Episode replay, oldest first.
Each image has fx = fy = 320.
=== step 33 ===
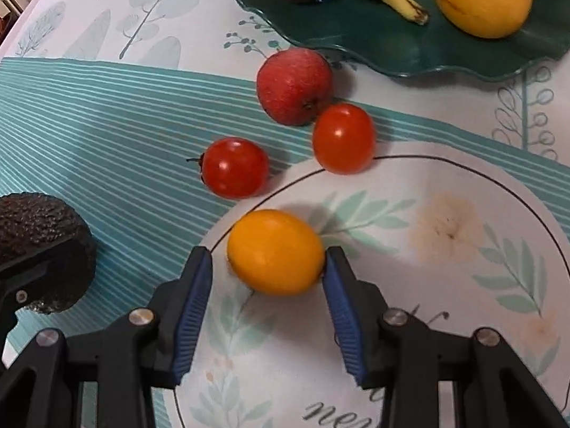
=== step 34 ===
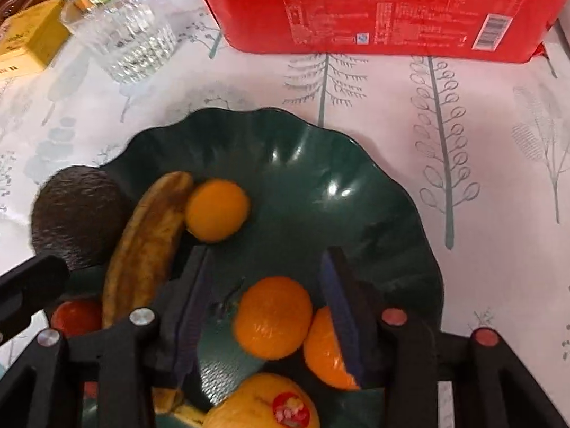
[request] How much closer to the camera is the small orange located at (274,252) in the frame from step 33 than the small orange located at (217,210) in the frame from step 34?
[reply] 2.5 inches.
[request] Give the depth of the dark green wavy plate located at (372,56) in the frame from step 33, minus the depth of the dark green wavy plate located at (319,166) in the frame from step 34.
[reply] -2.1 inches.
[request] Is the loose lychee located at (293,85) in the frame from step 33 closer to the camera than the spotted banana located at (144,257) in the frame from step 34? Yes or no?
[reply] Yes.
